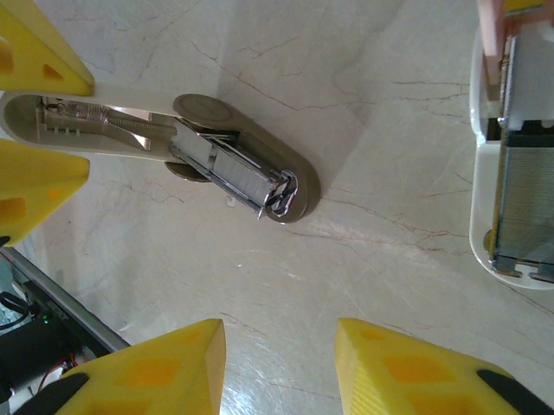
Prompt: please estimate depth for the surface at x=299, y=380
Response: 6.6 inches

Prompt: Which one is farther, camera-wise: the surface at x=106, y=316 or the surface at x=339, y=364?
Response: the surface at x=106, y=316

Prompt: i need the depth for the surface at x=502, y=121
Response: 2.8 inches

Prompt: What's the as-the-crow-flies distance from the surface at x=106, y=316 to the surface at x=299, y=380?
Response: 8.6 inches

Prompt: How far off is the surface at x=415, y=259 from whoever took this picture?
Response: 4.4 inches

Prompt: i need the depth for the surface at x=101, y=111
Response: 4.7 inches

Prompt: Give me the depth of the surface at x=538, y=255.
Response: 3.0 inches

